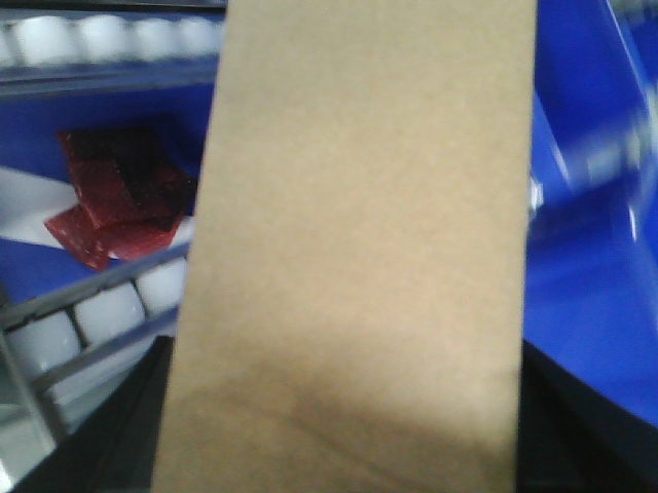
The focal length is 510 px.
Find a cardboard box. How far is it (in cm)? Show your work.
Location: (360, 236)
Endpoints: (194, 238), (524, 255)
Apparent span = sqrt((524 - 194)^2 + (255 - 238)^2) = 330 px
Actual span ≈ 5.7 cm
Depth = focal length * actual span / apparent span = 510 * 5.7 / 330 = 8.8 cm
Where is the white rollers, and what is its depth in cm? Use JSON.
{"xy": [98, 313], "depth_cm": 29.3}
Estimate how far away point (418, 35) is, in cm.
9.3
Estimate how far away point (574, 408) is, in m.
0.078
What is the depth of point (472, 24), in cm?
9.3
